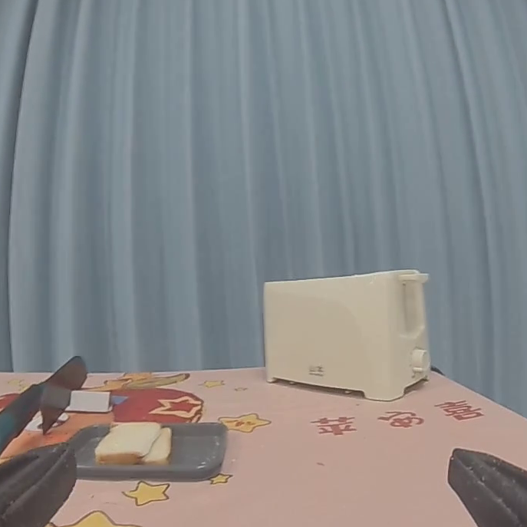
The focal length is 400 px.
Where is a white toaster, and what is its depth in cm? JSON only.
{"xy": [354, 333], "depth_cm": 48.9}
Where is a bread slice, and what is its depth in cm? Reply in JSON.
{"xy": [130, 439], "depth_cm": 32.9}
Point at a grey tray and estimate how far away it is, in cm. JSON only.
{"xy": [196, 456], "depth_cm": 33.0}
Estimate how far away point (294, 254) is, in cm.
122.3
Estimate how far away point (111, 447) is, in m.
0.31
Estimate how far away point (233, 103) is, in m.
1.24
